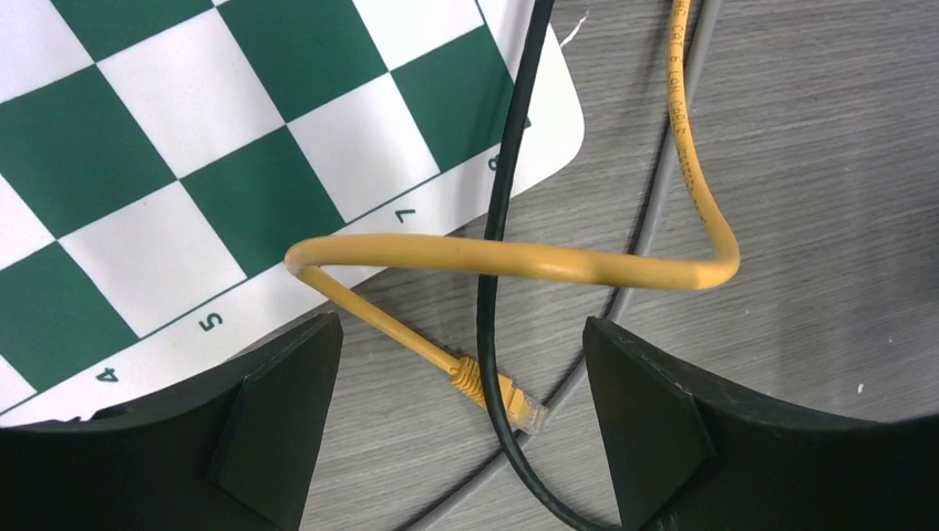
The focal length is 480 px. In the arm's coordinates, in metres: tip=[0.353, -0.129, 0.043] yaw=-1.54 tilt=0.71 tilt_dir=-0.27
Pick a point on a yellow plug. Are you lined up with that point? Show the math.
Yellow plug: at (526, 412)
Going straight down, the gripper lands at: (439, 299)
Gap right in the picture ≈ 0.033 m
Gap up in the picture ≈ -0.046 m
Picture right, in the arm's axes = (cos(yaw), sin(yaw)) = (cos(-1.54), sin(-1.54)) = (0.031, -1.000)
Picture up, in the arm's axes = (-sin(yaw), cos(yaw)) = (1.000, 0.031)
Move = gap right × picture right + gap up × picture up = 0.033 × (0.031, -1.000) + (-0.046) × (1.000, 0.031) = (-0.045, -0.034) m
Target = tip + move = (0.353, -0.129) + (-0.045, -0.034) = (0.308, -0.163) m
Length of the move = √((-0.045)² + (-0.034)²) = 0.056 m
Lined up (within 0.02 m)? 0.056 ≥ 0.02, so no
